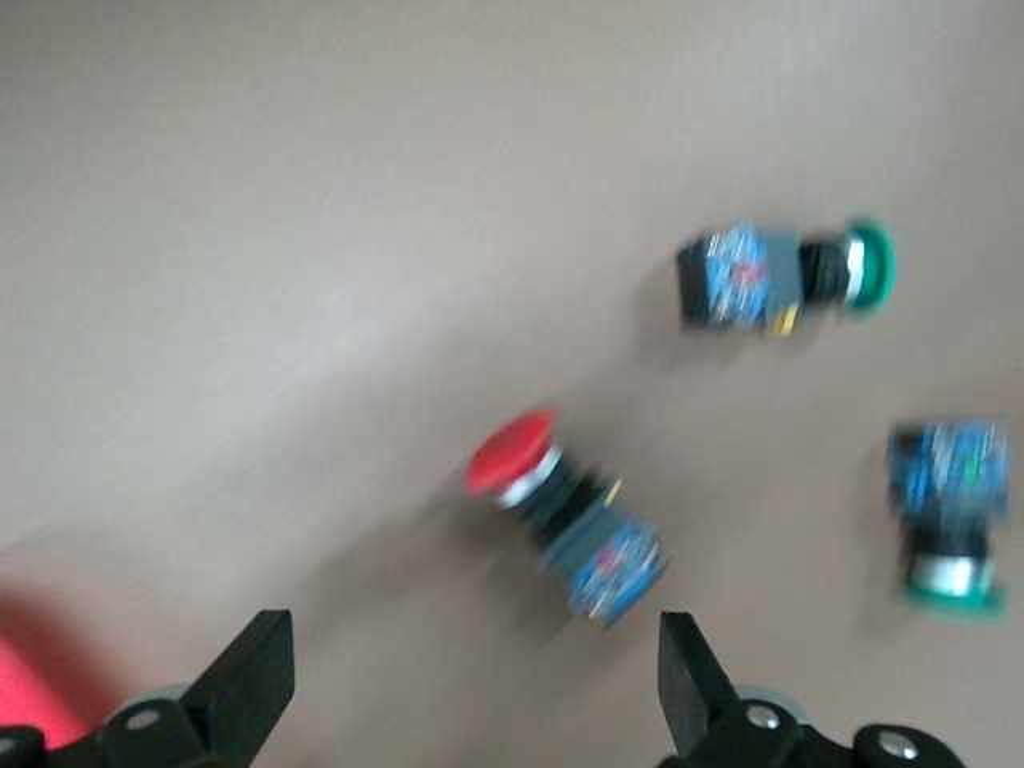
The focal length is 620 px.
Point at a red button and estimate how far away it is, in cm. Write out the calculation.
Location: (520, 444)
Edge pixels: (468, 488), (553, 420)
Apparent size = √((553 - 468)² + (488 - 420)²) = 109 px
True size ≈ 4.2 cm
Depth = focal length × true size / apparent size = 620 × 4.2 / 109 = 23.9 cm
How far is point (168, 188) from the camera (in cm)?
22.4
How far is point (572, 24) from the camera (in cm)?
24.7
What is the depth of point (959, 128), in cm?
27.8
